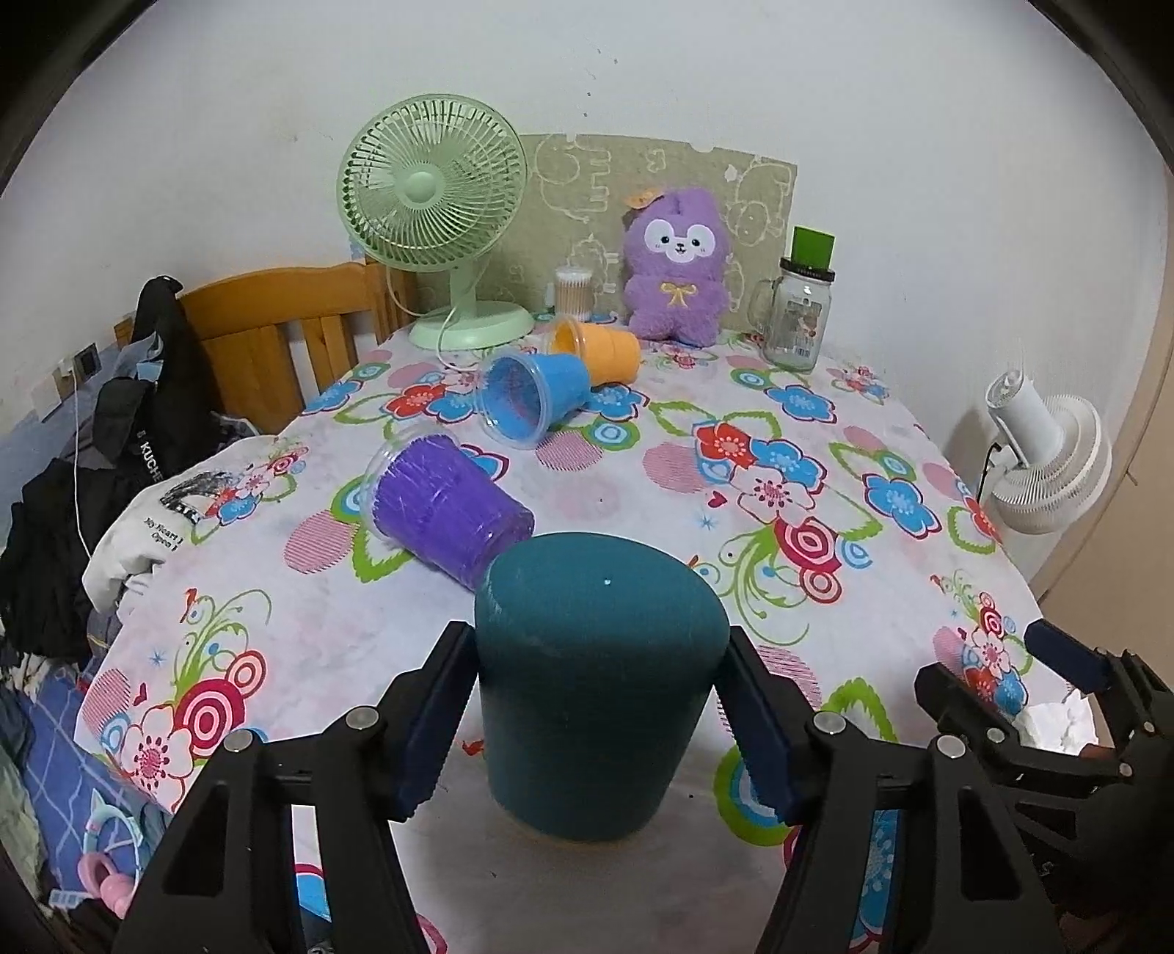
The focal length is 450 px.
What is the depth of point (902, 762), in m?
0.061
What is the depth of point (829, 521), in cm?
30.3
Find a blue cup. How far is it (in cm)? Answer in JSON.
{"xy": [552, 395], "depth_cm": 33.2}
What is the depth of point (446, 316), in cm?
56.5
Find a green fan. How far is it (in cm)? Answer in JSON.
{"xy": [434, 177], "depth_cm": 34.7}
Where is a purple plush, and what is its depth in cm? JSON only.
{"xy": [679, 243], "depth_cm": 49.6}
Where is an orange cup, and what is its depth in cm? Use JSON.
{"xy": [609, 352], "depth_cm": 40.5}
